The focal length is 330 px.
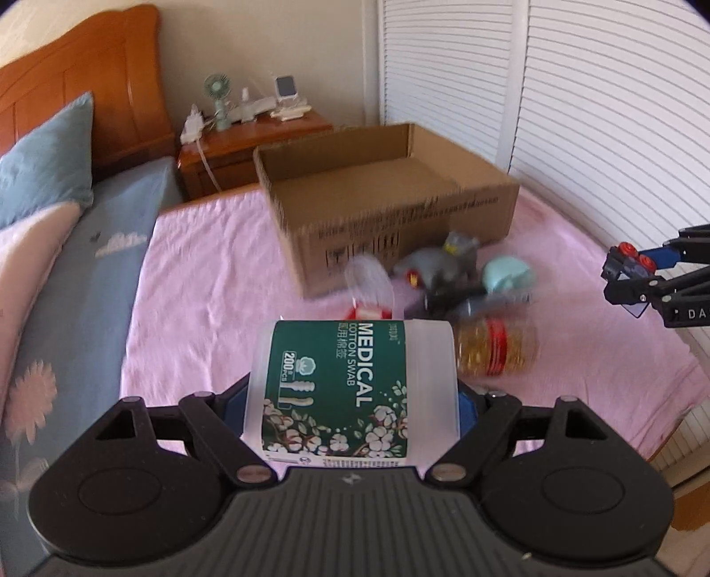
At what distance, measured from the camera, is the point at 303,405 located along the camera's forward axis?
0.11m

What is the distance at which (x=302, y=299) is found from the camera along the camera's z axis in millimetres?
304

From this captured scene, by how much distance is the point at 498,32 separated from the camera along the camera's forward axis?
0.53 metres

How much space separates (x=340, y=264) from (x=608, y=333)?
272mm

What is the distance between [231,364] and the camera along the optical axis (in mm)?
257

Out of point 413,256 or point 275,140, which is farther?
point 275,140

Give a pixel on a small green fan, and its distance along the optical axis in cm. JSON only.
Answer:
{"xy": [218, 96], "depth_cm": 88.1}

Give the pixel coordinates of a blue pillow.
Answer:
(49, 156)

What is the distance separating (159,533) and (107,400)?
1.293ft

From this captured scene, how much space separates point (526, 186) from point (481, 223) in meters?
0.46

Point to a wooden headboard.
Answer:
(67, 76)

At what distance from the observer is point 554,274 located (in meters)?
0.31

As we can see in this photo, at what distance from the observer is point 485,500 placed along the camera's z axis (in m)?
0.05

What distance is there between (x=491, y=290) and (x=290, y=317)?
0.608ft

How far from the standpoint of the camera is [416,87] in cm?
97.1

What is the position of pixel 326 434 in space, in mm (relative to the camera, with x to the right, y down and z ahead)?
(-9, 47, 108)

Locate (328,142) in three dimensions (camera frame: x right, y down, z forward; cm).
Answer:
(-3.4, -22.4, 44.3)

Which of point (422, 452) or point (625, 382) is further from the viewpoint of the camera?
point (625, 382)

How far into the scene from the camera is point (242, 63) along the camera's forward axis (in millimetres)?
958

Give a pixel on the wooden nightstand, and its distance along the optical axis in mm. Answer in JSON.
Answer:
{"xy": [249, 142], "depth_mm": 847}
